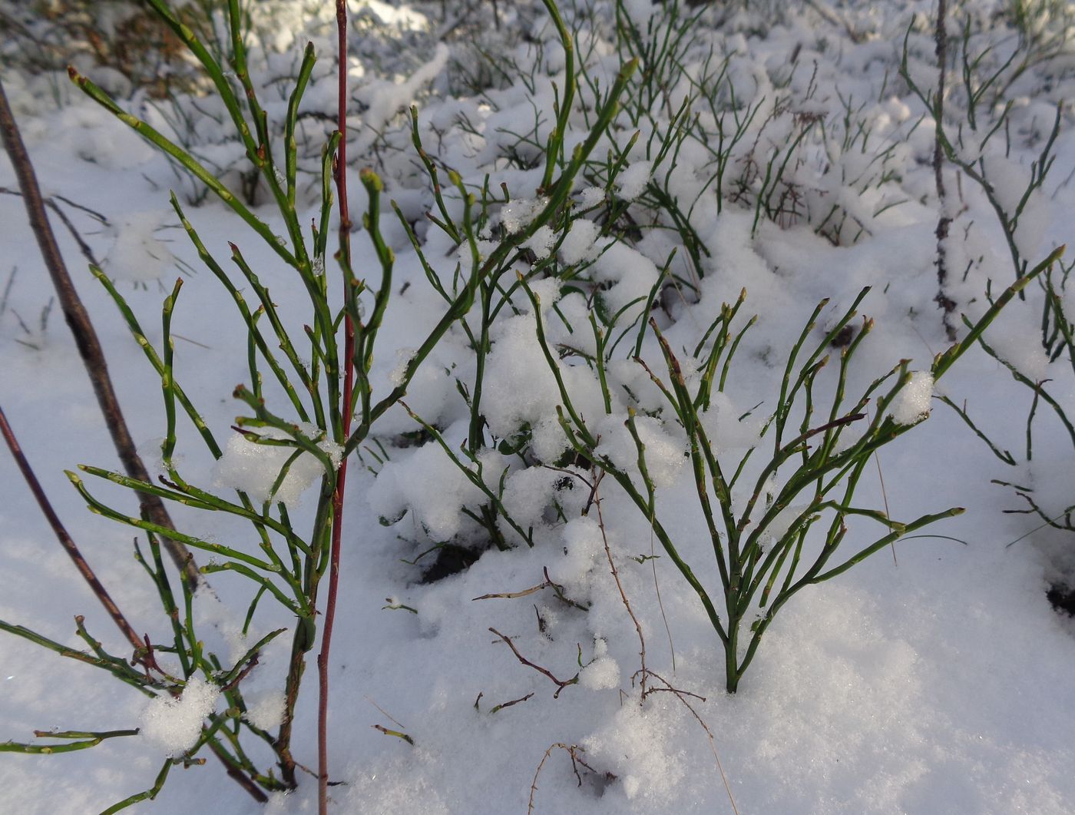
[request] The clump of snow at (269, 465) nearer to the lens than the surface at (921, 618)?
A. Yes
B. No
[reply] A.
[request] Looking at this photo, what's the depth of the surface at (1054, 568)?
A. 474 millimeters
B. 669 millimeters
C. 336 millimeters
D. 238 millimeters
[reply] D.
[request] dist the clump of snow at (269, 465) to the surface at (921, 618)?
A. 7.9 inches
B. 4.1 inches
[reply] A.
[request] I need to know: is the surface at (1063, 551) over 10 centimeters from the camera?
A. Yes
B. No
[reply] A.
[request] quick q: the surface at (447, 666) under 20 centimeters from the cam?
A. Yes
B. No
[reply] B.
